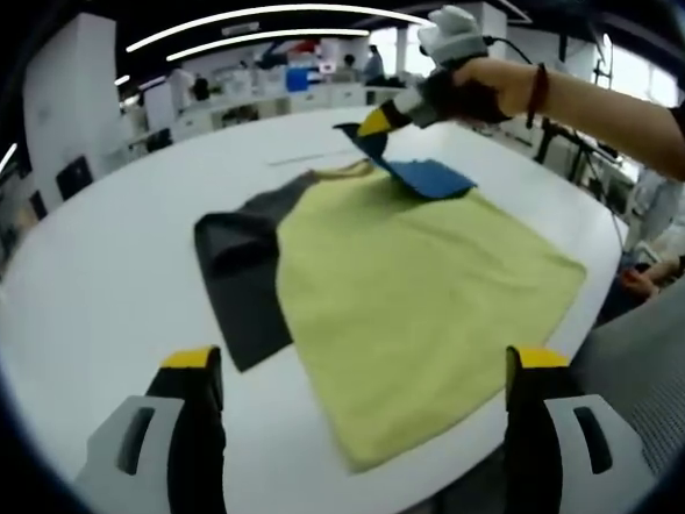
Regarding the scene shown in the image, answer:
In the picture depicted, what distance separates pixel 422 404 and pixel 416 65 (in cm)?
598.8

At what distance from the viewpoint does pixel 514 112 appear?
6.66 inches

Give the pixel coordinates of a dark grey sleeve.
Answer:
[238,277]

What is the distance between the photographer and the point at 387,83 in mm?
2229

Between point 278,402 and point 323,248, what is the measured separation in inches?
6.97

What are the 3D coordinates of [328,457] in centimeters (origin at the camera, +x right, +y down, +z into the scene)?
(-1.3, 13.8, 12.9)

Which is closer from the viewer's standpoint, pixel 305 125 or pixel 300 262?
pixel 300 262

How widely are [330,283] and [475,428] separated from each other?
18.9 cm

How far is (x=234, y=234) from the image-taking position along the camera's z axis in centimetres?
29.5

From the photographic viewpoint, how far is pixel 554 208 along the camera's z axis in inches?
13.70

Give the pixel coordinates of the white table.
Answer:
[97, 251]

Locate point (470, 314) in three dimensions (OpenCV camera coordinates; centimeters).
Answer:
(11.9, 5.5, 20.6)

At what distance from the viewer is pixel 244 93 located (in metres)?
1.814

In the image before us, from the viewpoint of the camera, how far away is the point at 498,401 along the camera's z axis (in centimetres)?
14.2

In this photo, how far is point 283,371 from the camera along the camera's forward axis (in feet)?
0.599

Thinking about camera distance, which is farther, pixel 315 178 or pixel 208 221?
pixel 315 178

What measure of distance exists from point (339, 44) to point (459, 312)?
676.6cm

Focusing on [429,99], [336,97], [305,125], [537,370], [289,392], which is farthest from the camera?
[336,97]

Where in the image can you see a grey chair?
(666,356)

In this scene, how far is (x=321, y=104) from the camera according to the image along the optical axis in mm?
2090
